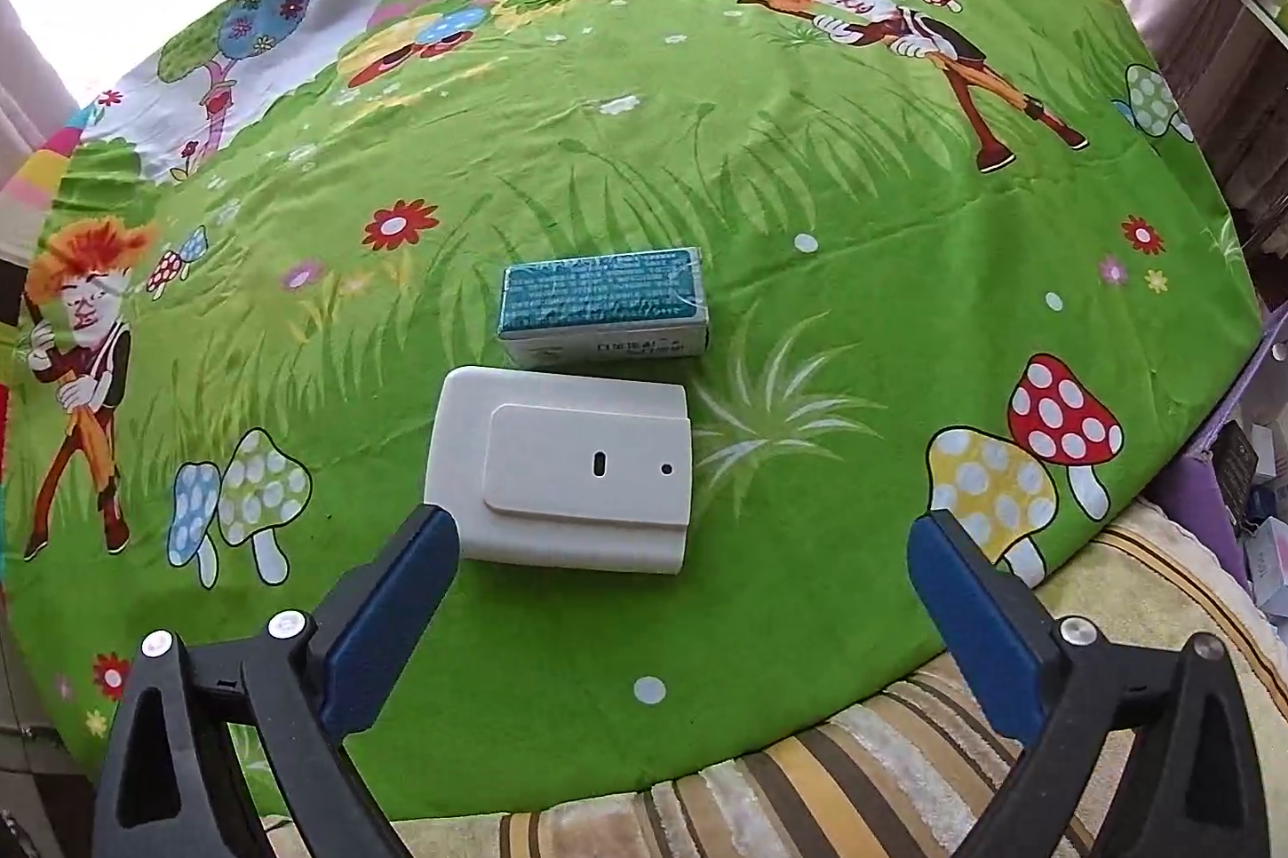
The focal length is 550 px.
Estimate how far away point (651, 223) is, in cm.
22.6
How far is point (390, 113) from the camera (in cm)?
27.3
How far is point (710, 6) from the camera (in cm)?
31.4
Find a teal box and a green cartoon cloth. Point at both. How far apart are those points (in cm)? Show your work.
Teal box: pixel (603, 308), depth ≈ 17.6 cm
Green cartoon cloth: pixel (929, 163), depth ≈ 24.4 cm
Difference in the image plane ≈ 17.0 cm
Depth difference = 24.4 − 17.6 = 6.8 cm
Straight-line distance = √(difference in the image plane² + depth difference²) = √(17.0² + 6.8²) = 18.3 cm
